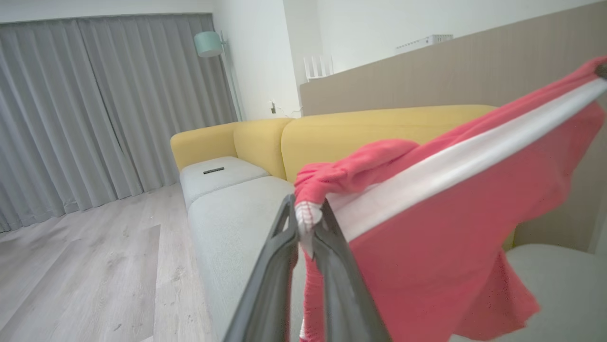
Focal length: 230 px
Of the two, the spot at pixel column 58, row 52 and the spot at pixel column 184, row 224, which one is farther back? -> spot at pixel column 58, row 52
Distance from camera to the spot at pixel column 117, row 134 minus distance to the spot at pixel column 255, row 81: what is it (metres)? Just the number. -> 0.37
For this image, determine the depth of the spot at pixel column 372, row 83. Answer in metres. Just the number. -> 1.12
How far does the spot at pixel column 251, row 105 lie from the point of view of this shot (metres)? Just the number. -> 2.70
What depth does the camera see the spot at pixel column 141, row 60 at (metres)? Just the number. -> 2.73
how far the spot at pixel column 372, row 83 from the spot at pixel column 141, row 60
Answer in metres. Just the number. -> 2.98
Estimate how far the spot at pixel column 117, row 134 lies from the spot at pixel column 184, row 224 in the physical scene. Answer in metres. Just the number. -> 1.83
